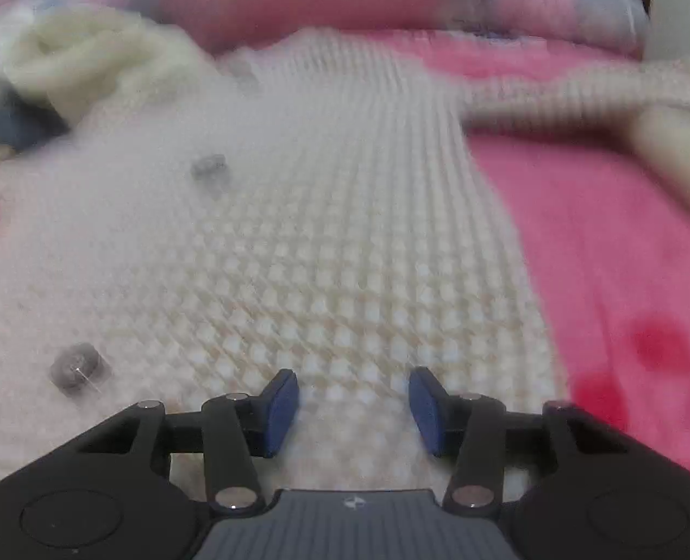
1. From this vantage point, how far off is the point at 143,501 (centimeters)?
~5.8 cm.
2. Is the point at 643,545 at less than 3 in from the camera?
Yes.
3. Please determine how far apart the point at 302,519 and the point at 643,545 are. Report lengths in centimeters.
~5.6 cm.
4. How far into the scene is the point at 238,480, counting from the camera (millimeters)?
~66 mm.
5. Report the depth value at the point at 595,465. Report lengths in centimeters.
~6.3 cm.
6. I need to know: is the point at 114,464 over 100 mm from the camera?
No.
